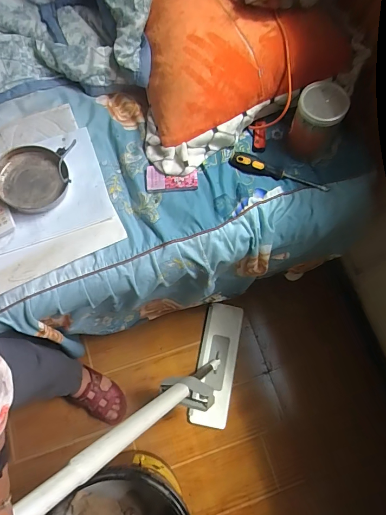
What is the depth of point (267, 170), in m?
0.700
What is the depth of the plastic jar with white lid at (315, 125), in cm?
68.4
